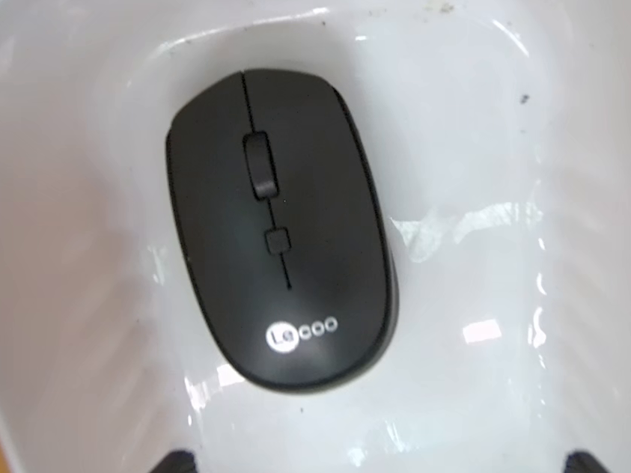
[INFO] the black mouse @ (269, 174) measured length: 8.6 cm
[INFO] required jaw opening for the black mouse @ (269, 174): 5.5 cm
